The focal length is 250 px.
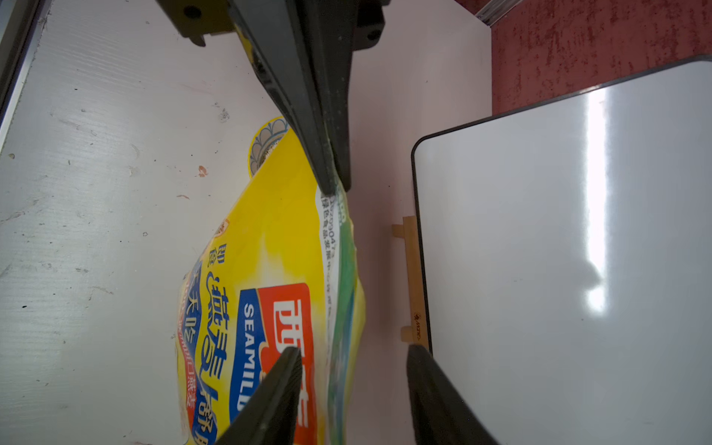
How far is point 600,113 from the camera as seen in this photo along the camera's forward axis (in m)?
0.27

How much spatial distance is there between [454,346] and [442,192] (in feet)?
0.65

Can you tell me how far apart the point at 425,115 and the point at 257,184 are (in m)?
0.41

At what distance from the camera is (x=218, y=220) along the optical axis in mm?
300

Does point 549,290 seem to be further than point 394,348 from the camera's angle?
No

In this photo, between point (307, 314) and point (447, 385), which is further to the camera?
point (307, 314)

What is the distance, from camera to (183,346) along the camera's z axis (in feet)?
0.64

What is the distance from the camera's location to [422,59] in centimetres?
49.5

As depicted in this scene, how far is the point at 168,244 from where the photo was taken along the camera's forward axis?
0.902ft

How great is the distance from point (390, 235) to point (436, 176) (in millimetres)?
115

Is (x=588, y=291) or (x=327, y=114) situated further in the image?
(x=588, y=291)

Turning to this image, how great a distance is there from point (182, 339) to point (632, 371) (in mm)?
419

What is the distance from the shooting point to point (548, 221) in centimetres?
29.3

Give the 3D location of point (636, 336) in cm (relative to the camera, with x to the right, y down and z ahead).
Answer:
(27.6, 10.5, 25.4)

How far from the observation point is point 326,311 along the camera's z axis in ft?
0.35

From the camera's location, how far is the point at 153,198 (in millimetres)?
272

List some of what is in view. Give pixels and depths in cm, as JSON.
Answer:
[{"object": "small wooden stand", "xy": [411, 278], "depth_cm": 36.9}, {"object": "small round white ceramic bowl", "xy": [263, 142], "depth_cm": 30.6}]

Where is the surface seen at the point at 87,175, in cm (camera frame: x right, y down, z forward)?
(-27.2, -4.5, 24.8)
